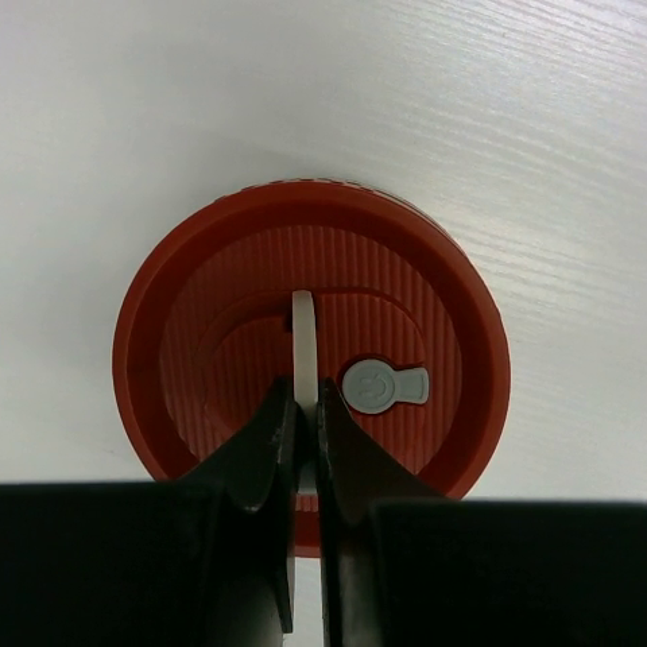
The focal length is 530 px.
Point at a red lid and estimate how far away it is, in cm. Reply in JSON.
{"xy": [204, 337], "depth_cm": 15.4}
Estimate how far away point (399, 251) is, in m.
0.144
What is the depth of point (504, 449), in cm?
21.2
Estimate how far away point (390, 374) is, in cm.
14.5
